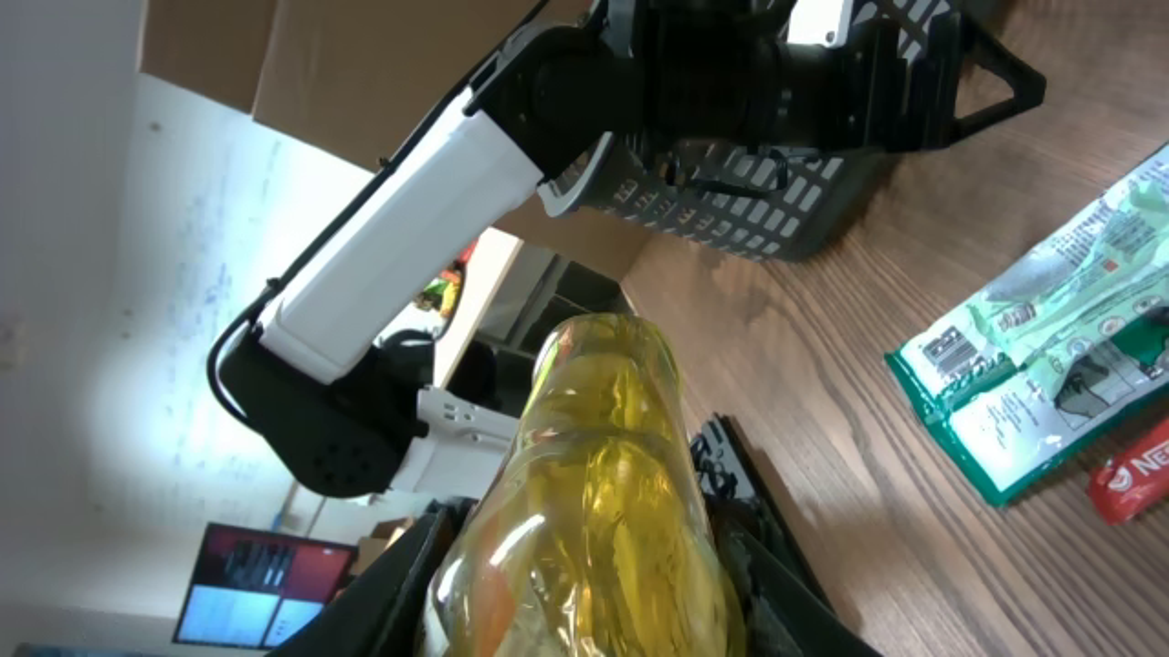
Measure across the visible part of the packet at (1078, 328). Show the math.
Physical span: about 12.2 cm
Opposite edges: (1024, 256), (1140, 409)
Apparent span = sqrt((1140 - 1024)^2 + (409 - 256)^2) = 192 px
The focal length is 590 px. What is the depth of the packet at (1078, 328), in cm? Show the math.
Distance = focal length * physical span / apparent span = 590 * 12.2 / 192 = 37.5 cm
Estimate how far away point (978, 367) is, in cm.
42.2
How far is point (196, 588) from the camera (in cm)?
142.3
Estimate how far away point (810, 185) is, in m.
0.571
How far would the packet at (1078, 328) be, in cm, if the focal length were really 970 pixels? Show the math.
Distance = focal length * physical span / apparent span = 970 * 12.2 / 192 = 61.6 cm
